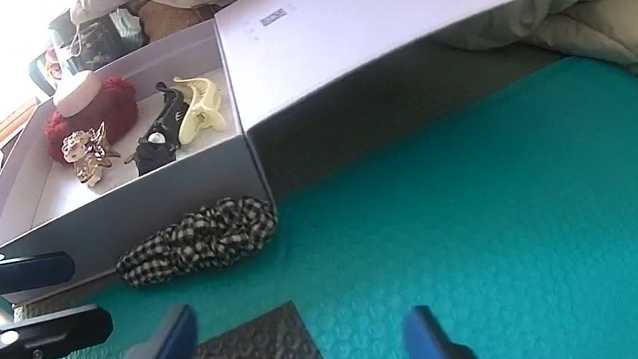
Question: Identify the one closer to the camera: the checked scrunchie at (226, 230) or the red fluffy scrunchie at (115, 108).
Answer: The checked scrunchie is closest.

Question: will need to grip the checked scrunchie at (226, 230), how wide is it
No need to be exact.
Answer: About 0.03 metres.

